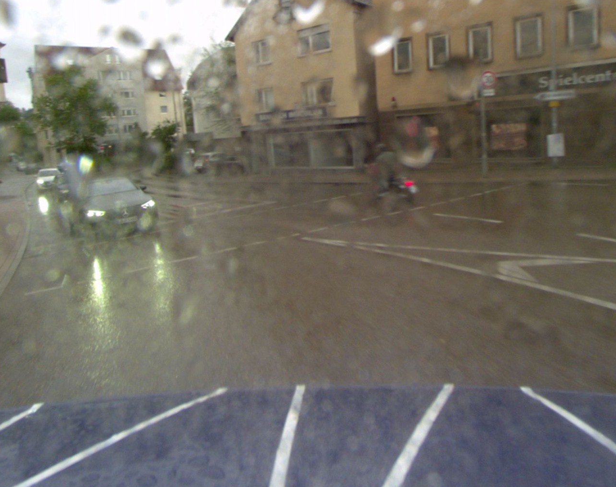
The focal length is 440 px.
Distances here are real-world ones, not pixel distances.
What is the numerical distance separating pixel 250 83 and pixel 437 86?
11.8 meters

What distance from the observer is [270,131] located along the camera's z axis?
82.0 feet

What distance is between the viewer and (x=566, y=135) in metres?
15.8

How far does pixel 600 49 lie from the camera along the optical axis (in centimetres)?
1433

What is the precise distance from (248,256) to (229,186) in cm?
1528

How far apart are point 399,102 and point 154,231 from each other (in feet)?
42.2

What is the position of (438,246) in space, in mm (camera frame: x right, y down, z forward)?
(2118, 23, 7345)

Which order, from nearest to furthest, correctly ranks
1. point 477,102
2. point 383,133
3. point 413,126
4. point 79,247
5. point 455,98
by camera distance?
point 79,247 → point 477,102 → point 455,98 → point 383,133 → point 413,126

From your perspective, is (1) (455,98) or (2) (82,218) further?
(1) (455,98)

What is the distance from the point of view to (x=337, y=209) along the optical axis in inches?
485

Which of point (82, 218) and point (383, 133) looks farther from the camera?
point (383, 133)

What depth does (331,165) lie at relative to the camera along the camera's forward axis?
2512 centimetres

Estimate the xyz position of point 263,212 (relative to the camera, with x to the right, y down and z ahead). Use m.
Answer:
(-1.37, -0.94, 13.11)

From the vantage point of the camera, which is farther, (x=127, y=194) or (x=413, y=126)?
(x=413, y=126)

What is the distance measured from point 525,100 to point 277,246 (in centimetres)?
1288

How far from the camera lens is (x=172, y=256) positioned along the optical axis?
8.66m

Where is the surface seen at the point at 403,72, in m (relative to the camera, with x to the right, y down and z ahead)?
(4.82, -8.62, 21.13)

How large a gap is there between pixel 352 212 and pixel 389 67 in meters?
10.7

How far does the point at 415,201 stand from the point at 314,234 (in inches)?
123

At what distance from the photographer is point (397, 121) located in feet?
65.5

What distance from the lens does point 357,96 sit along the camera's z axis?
20.9 meters

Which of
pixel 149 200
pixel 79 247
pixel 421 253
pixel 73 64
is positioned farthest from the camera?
pixel 73 64

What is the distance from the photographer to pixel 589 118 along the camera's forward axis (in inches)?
602
